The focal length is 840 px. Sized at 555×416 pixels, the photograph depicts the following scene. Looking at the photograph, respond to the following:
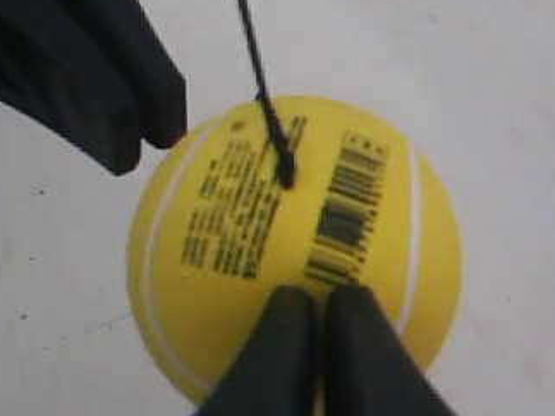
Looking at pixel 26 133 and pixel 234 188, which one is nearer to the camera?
pixel 234 188

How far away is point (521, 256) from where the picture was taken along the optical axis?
0.279 meters

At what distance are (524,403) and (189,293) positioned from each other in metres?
0.156

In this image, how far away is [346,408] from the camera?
8.7 centimetres

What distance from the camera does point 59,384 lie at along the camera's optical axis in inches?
10.88

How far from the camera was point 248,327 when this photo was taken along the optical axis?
0.120 metres

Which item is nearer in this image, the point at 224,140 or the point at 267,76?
the point at 224,140

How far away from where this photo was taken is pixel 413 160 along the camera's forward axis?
0.422 ft

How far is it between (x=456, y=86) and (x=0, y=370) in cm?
19.7

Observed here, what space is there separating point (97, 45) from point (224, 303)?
2.28 inches

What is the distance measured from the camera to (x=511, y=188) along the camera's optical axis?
300 millimetres

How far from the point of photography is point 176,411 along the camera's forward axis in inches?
10.35

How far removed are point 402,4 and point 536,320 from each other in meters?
0.179

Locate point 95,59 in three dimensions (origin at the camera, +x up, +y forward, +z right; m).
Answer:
(0.026, 0.150, -0.032)

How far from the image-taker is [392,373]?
0.302ft

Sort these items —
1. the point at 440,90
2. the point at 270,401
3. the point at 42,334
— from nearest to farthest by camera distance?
the point at 270,401, the point at 42,334, the point at 440,90

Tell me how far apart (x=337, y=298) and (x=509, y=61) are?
26.2 cm

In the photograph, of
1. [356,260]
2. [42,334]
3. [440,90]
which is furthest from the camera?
[440,90]

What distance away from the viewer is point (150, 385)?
0.271m

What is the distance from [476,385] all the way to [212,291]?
15.3 cm

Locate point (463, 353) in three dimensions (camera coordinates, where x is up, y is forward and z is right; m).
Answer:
(-0.044, 0.260, 0.056)

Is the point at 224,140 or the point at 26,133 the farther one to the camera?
the point at 26,133

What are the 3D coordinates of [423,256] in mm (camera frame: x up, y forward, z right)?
(-7, 123, 21)
